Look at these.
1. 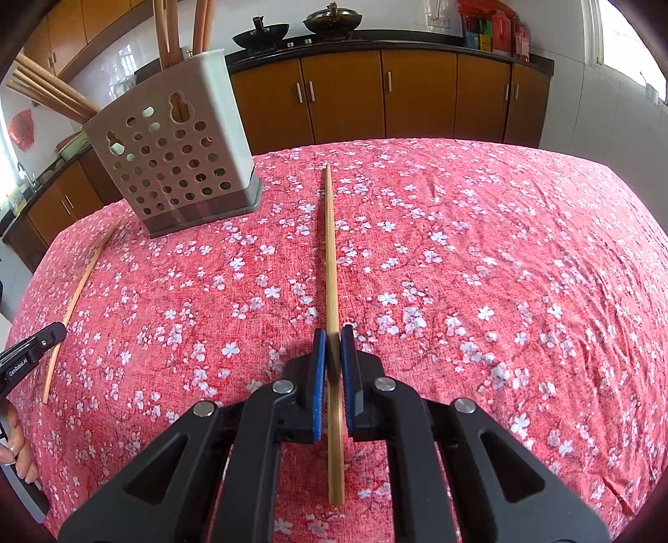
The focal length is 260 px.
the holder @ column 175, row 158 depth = 6.4 in
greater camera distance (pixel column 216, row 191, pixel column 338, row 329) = Pixel column 216, row 191
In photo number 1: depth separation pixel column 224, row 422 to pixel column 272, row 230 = 5.1 in
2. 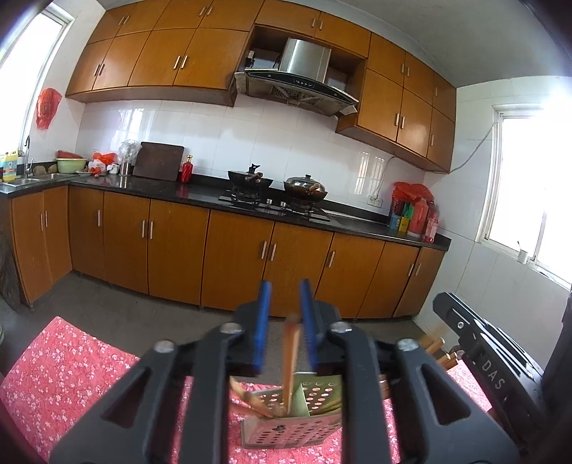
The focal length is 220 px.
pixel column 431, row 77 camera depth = 52.1 in
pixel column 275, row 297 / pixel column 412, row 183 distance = 69.4 in
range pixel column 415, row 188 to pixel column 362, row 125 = 34.5 in
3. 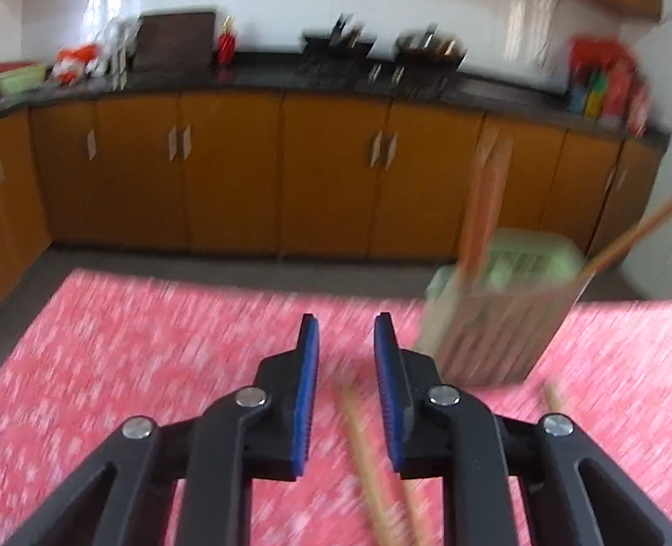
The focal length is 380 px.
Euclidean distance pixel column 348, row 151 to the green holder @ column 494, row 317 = 44.9 in
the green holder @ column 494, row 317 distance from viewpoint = 11.0 in
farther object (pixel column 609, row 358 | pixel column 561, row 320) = Pixel column 609, row 358
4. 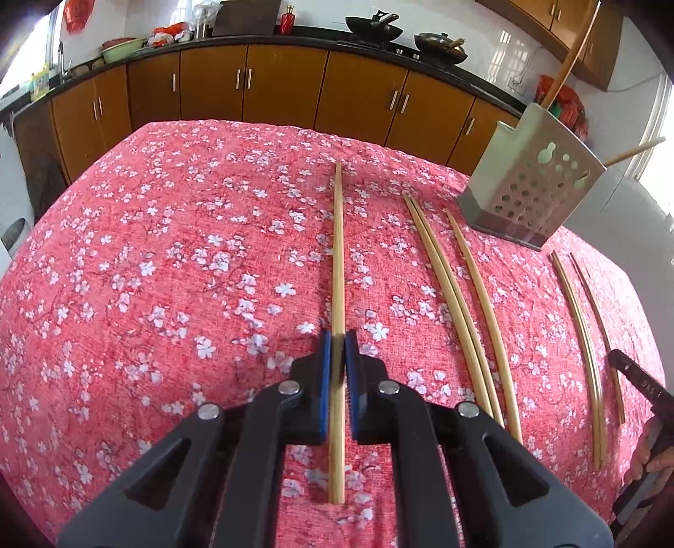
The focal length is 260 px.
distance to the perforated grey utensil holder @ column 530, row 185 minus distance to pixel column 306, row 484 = 3.9 in
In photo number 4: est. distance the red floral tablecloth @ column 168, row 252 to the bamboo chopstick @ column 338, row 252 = 4.4 in
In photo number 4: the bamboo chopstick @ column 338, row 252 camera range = 6.5 in
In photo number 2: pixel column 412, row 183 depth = 77.6 in
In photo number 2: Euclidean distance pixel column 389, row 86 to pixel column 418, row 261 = 56.4 in
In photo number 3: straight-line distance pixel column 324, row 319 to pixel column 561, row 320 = 9.8 in
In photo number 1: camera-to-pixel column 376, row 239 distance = 6.9 in
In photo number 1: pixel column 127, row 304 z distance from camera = 6.4 in
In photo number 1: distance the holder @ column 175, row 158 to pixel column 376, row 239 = 6.7 in
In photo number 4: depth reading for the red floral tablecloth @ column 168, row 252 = 5.5 in
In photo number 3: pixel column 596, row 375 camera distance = 14.3 in
